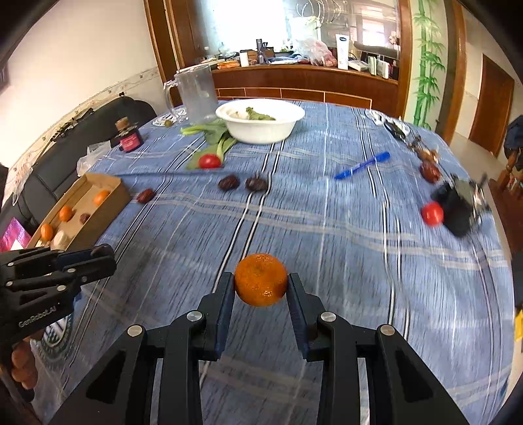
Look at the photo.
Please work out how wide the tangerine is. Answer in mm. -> About 31 mm
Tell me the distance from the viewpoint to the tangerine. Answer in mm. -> About 110 mm
